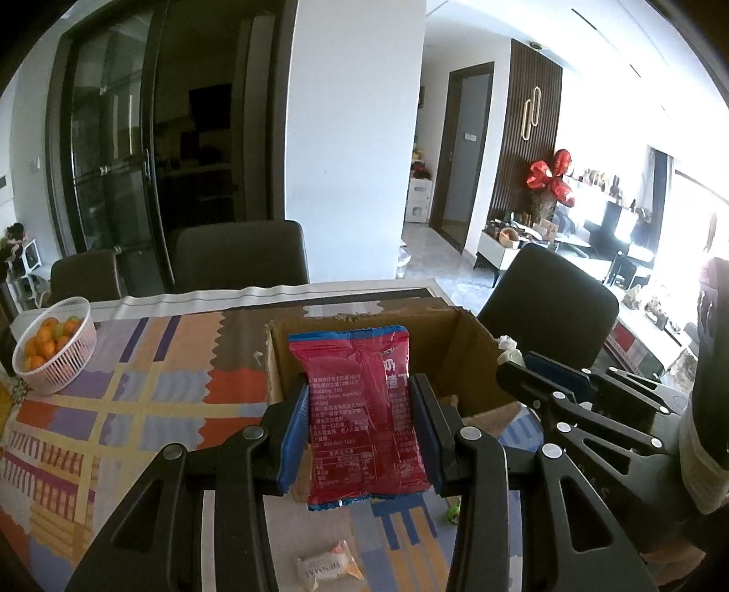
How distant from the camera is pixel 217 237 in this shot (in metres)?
0.650

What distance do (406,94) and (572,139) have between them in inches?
86.48

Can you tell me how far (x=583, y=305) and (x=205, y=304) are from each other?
0.909 meters

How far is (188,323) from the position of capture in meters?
0.485

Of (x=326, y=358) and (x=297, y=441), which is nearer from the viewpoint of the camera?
(x=297, y=441)

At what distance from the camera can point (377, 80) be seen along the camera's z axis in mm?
943

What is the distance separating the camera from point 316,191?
3.972ft

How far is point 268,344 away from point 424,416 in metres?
0.189

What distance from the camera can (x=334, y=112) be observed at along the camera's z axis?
1.006 metres

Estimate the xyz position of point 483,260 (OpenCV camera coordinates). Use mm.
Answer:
(1143, -464, 2418)

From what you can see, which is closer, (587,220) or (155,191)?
(155,191)

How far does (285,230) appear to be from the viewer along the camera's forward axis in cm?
69.1

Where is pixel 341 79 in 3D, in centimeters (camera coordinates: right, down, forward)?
(-8.8, -100.4, 91.3)

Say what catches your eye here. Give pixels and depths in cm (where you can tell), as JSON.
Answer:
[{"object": "patterned tablecloth", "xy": [115, 410]}, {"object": "red snack packet", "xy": [365, 415], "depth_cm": 10.8}]

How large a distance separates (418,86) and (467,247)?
1910 millimetres

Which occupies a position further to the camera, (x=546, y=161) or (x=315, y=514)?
(x=546, y=161)

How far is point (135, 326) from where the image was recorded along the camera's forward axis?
0.455 metres

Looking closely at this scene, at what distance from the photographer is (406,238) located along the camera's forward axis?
3.009m
